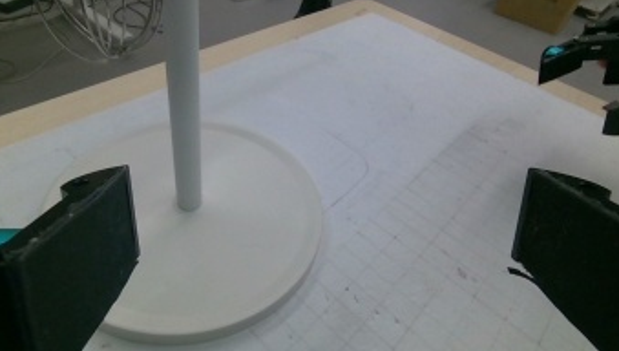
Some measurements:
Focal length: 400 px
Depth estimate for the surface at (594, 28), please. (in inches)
14 in
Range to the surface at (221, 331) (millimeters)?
243 mm
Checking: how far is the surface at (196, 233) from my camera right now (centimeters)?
28 cm
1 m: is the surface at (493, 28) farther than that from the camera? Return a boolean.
true
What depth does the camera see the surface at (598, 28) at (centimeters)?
35 cm
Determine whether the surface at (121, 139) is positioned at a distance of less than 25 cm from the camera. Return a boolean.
false
